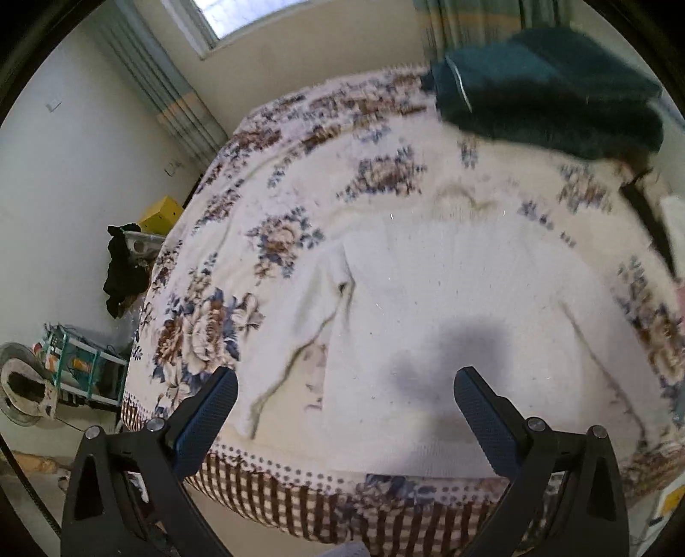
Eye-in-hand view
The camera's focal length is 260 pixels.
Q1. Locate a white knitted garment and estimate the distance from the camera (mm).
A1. [428, 291], 473 mm

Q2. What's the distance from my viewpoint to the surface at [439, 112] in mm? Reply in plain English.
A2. The surface at [439, 112] sits 708 mm from the camera.

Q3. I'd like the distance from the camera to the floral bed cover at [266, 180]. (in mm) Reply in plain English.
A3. The depth of the floral bed cover at [266, 180] is 792 mm.

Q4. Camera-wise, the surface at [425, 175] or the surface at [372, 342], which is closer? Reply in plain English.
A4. Comparing the surface at [425, 175] with the surface at [372, 342], the nearer to the camera is the surface at [372, 342].

